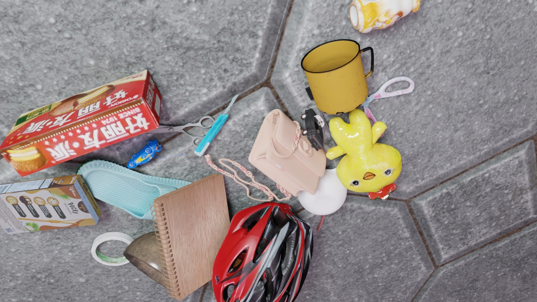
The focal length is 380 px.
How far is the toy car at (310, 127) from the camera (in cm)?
72.6
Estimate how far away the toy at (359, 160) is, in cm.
78.8
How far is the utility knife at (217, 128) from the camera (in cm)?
72.4
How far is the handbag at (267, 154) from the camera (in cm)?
77.6
